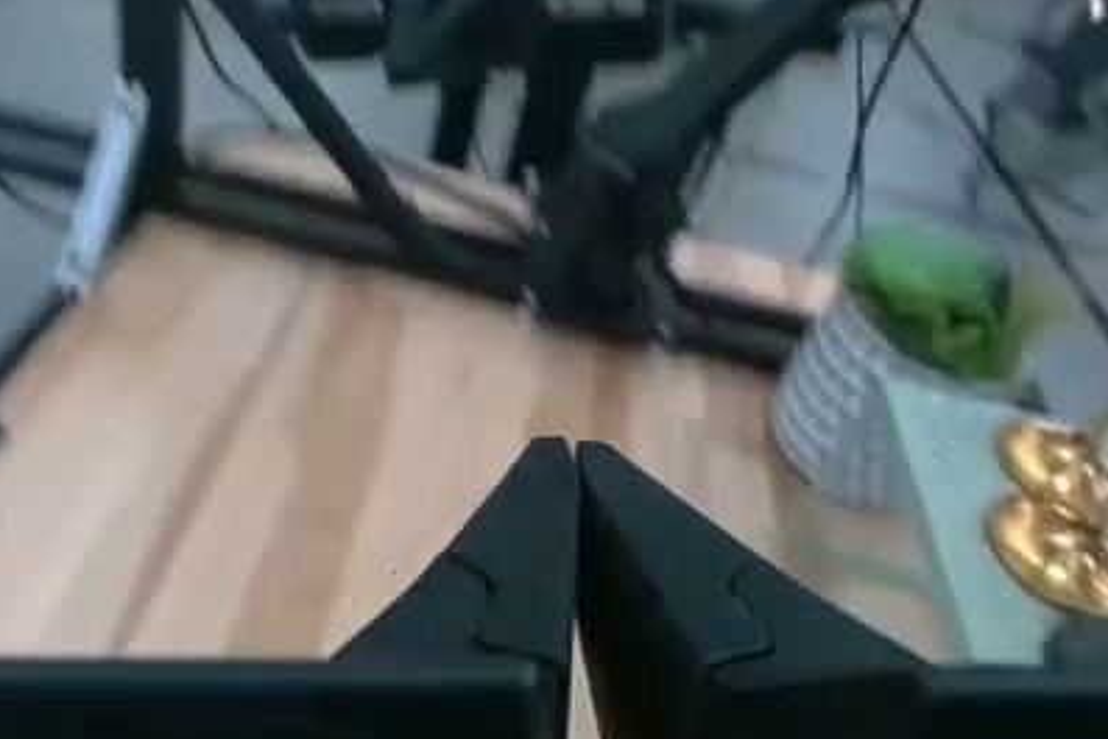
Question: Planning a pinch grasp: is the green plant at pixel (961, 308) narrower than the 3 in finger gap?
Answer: No

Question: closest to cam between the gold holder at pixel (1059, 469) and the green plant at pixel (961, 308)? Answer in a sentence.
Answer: The gold holder is closer to the camera.

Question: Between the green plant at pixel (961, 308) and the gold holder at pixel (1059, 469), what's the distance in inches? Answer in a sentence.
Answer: I get 6.0 in.

